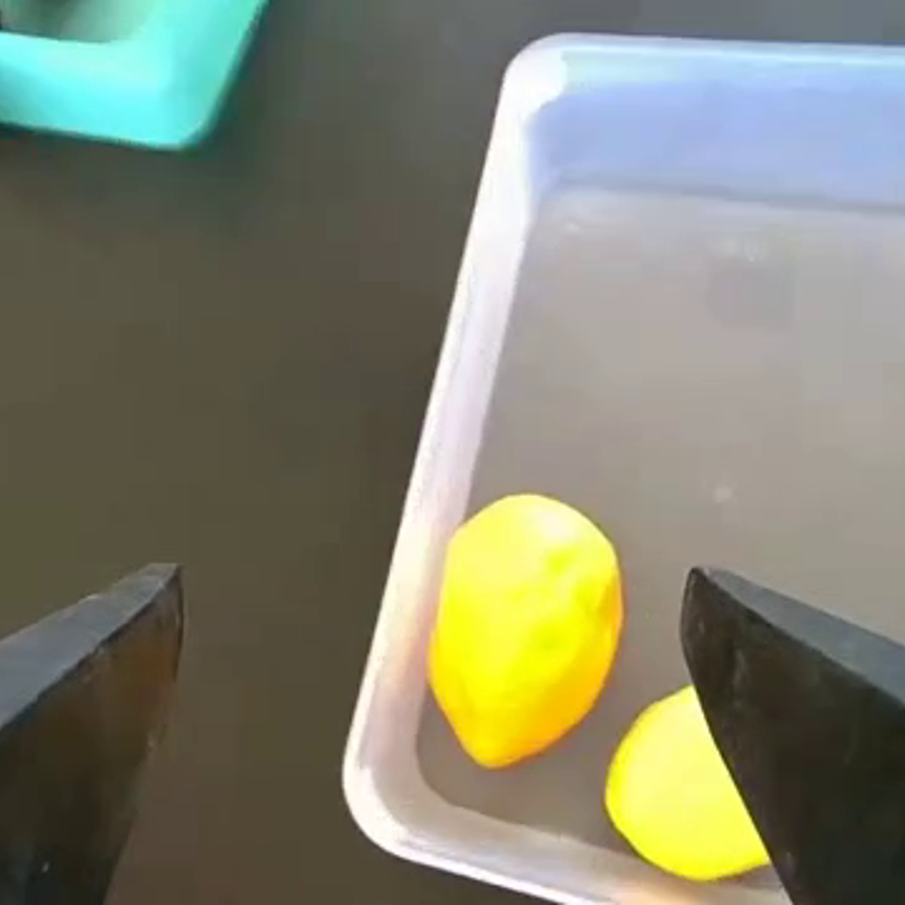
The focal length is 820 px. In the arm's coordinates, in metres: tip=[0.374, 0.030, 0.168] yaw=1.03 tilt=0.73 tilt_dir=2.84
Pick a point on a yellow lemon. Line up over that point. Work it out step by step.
Yellow lemon: at (529, 602)
Spot straight below the gripper: (499, 682)
Error right in the image: about 0.009 m
Error up in the image: about 0.022 m
Image right, in the arm's axes = (cos(yaw), sin(yaw)) = (cos(1.03), sin(1.03)) = (0.515, 0.857)
Image up, in the arm's axes = (-sin(yaw), cos(yaw)) = (-0.857, 0.515)
Move = error right * image right + error up * image up = 0.009 * (0.515, 0.857) + 0.022 * (-0.857, 0.515) = (-0.014, 0.019) m
Goal = tip + move = (0.374, 0.030) + (-0.014, 0.019) = (0.360, 0.049) m
Distance to move = sqrt((-0.014)^2 + 0.019^2) = 0.024 m
Lined up before moving (within 0.02 m)? 0.024 >= 0.02, so no
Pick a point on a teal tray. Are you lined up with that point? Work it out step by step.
Teal tray: at (111, 71)
Spot straight below the gripper: (499, 682)
Error right in the image: about -0.135 m
Error up in the image: about 0.232 m
Image right, in the arm's axes = (cos(yaw), sin(yaw)) = (cos(1.03), sin(1.03)) = (0.515, 0.857)
Image up, in the arm's axes = (-sin(yaw), cos(yaw)) = (-0.857, 0.515)
Move = error right * image right + error up * image up = -0.135 * (0.515, 0.857) + 0.232 * (-0.857, 0.515) = (-0.268, 0.004) m
Goal = tip + move = (0.374, 0.030) + (-0.268, 0.004) = (0.106, 0.034) m
Distance to move = sqrt((-0.268)^2 + 0.004^2) = 0.268 m
Lined up (within 0.02 m)? 0.268 >= 0.02, so no
